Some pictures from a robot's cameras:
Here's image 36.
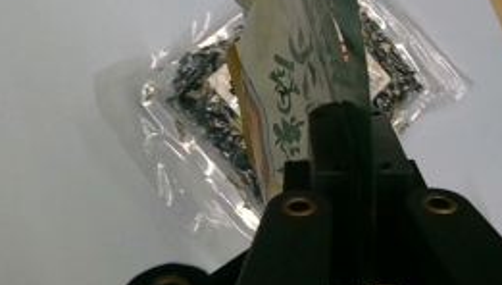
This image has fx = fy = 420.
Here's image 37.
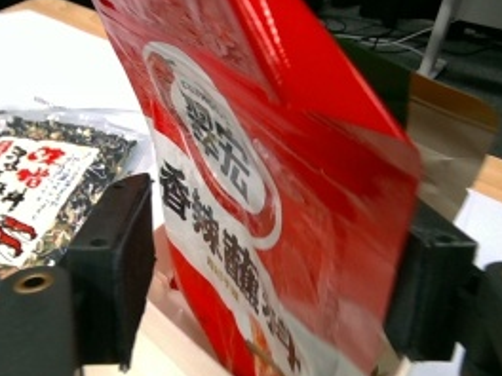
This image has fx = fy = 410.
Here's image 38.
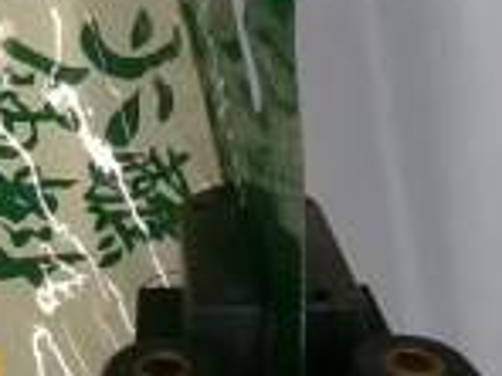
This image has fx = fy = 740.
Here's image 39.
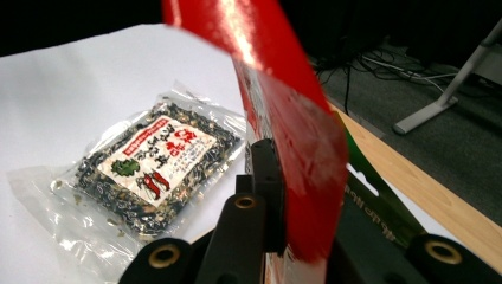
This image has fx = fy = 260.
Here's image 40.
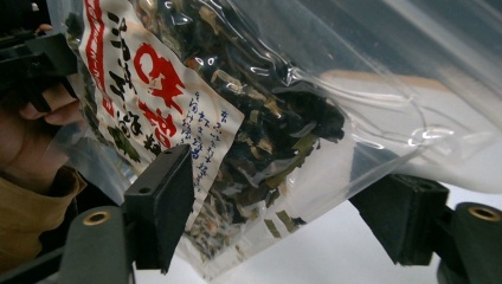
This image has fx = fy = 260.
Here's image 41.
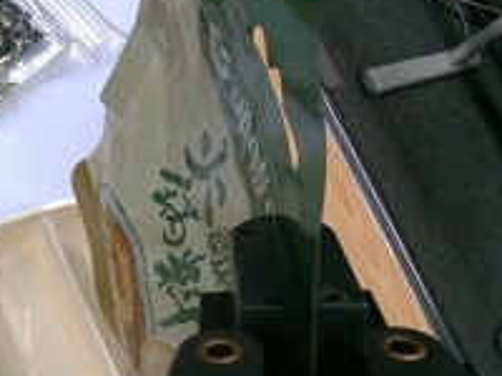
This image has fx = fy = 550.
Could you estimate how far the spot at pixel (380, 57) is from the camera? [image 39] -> The range from the camera to the spot at pixel (380, 57) is 183.3 cm.
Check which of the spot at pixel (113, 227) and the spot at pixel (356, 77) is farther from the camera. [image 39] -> Of the two, the spot at pixel (113, 227) and the spot at pixel (356, 77), the farther is the spot at pixel (356, 77).
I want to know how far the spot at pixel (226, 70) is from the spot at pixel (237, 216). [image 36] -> Going straight from the spot at pixel (226, 70) to the spot at pixel (237, 216) covers 11.1 cm.
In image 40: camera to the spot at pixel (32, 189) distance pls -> From the lens, the spot at pixel (32, 189) is about 26.8 cm away.
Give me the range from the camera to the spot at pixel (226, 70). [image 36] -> The estimated depth of the spot at pixel (226, 70) from the camera is 32.1 cm.
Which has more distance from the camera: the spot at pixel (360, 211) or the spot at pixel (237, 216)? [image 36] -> When the spot at pixel (237, 216) and the spot at pixel (360, 211) are compared by camera distance, the farther is the spot at pixel (237, 216).
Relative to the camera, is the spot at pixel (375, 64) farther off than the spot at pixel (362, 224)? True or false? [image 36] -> True.
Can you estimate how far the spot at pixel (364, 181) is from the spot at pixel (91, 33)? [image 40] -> The vector from the spot at pixel (91, 33) to the spot at pixel (364, 181) has a length of 15.9 cm.
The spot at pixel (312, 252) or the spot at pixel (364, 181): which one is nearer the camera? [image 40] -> Comparing the spot at pixel (312, 252) and the spot at pixel (364, 181), the smaller distance from the camera belongs to the spot at pixel (364, 181).
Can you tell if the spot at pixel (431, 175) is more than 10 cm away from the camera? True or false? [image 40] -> False.
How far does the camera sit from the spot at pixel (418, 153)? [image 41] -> Measured from the camera, the spot at pixel (418, 153) is 151.9 cm away.
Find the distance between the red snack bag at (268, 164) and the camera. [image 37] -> The red snack bag at (268, 164) sits 8.1 cm from the camera.
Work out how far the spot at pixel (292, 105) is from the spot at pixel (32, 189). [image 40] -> The spot at pixel (292, 105) and the spot at pixel (32, 189) are 30.2 cm apart.
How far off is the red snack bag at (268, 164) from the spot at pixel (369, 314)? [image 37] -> A string stretched from the spot at pixel (369, 314) to the red snack bag at (268, 164) would measure 3.2 cm.
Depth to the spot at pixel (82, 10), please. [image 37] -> The range from the camera to the spot at pixel (82, 10) is 61.1 cm.
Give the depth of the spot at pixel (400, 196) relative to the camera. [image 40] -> The spot at pixel (400, 196) appears at a camera distance of 7.1 cm.
